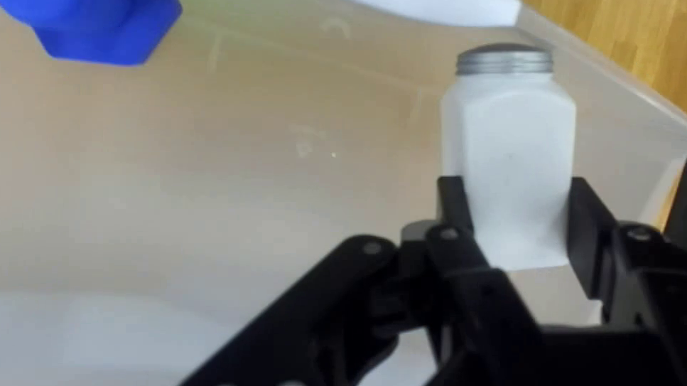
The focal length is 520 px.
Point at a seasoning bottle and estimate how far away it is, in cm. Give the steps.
Position in the image: (517, 161)
Edge pixels: (441, 157), (573, 157)
Size in pixels = 573 - 441 = 132 px
Physical size ≈ 4.0 cm
Depth = focal length * physical size / size in pixels = 520 * 4.0 / 132 = 15.8 cm
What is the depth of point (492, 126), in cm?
15.4
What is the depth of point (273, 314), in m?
0.10
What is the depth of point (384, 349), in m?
0.12
